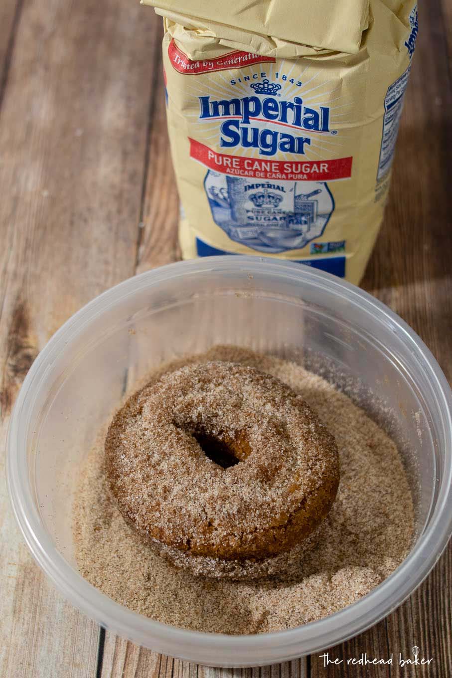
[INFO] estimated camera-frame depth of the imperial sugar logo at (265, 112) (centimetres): 51.3
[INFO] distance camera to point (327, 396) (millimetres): 558
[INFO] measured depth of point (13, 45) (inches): 27.8
